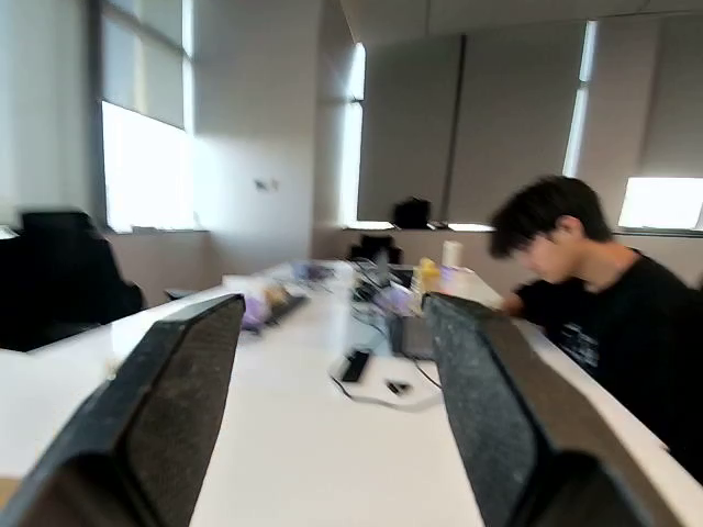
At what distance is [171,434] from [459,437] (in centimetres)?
6.0

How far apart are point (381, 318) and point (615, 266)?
51.4 centimetres

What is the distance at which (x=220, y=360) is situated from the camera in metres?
0.08

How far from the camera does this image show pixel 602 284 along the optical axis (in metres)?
0.69

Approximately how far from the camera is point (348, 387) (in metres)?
0.55

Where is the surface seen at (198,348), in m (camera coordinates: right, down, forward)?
(-0.032, 0.014, 0.072)

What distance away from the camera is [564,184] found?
71.9 cm

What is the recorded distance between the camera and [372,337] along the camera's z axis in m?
0.76

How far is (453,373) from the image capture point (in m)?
0.08

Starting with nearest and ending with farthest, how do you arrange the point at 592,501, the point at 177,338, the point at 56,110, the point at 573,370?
the point at 592,501, the point at 177,338, the point at 573,370, the point at 56,110

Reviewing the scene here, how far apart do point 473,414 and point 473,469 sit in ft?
0.04

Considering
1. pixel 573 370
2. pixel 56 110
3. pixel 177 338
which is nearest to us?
pixel 177 338

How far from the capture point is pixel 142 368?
62mm

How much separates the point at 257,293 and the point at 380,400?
0.44 metres

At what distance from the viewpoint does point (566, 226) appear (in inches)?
27.30

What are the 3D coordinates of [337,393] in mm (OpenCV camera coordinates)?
(-14, 179, 536)

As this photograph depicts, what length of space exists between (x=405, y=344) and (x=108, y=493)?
64.3cm

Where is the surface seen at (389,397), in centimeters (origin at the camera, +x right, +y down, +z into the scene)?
(6.8, 18.4, 52.8)

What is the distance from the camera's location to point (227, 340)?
0.294 feet

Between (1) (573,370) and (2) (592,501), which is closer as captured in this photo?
(2) (592,501)

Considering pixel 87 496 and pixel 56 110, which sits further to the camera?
pixel 56 110

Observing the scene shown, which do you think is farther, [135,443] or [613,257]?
[613,257]
